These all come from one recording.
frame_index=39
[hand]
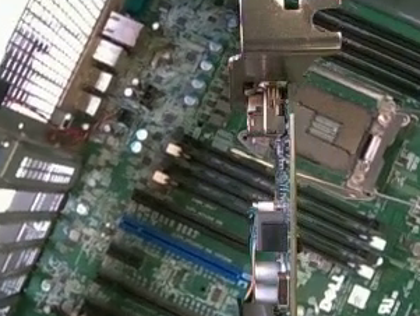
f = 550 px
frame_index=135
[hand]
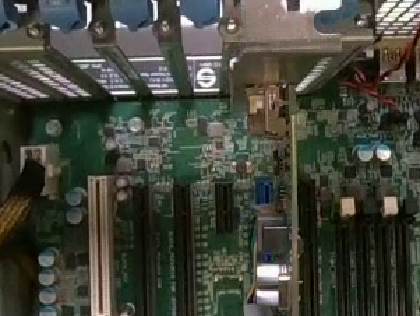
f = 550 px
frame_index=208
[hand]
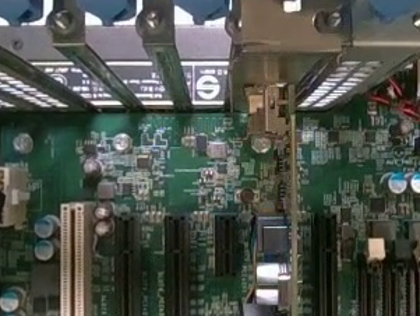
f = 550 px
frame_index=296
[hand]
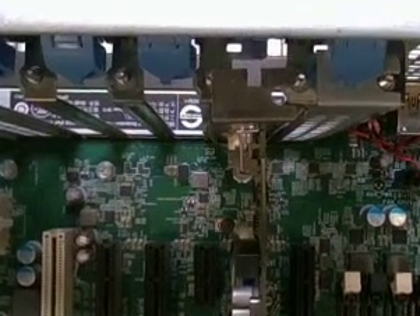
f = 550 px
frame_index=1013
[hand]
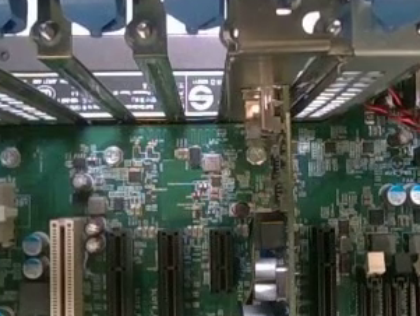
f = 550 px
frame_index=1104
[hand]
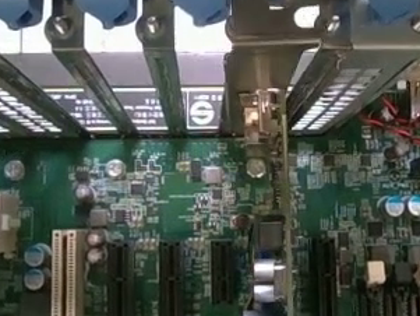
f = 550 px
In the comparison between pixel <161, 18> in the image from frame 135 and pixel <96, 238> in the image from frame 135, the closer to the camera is pixel <161, 18> in the image from frame 135.
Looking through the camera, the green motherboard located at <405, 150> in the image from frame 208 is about 23.4 centimeters away.
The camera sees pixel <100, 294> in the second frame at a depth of 26.6 centimeters.
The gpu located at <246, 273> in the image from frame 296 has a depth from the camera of 17.4 centimeters.
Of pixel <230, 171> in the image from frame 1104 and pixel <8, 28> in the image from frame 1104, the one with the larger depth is pixel <230, 171> in the image from frame 1104.
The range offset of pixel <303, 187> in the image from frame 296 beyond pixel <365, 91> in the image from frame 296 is 11.0 centimeters.
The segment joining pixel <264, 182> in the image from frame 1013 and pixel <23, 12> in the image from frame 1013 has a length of 13.6 centimeters.
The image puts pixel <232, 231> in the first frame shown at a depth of 37.5 centimeters.
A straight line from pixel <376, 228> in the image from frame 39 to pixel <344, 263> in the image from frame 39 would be 3.2 centimeters long.
